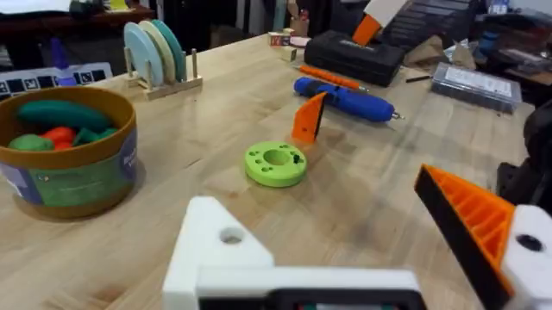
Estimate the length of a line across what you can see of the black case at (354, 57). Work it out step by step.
Physical size ~ 23.1 cm
Endpoints: (307, 45), (398, 69)
Size in pixels = sqrt((398 - 307)**2 + (69 - 45)**2) = 94 px
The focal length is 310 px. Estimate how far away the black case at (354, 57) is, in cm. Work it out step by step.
Depth = focal length * physical size / size in pixels = 310 * 23.1 / 94 = 76.2 cm
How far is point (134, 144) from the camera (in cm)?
35.4
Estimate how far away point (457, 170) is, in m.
0.515
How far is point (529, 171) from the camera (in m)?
0.401
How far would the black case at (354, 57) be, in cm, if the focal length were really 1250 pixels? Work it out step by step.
Depth = focal length * physical size / size in pixels = 1250 * 23.1 / 94 = 307.2 cm
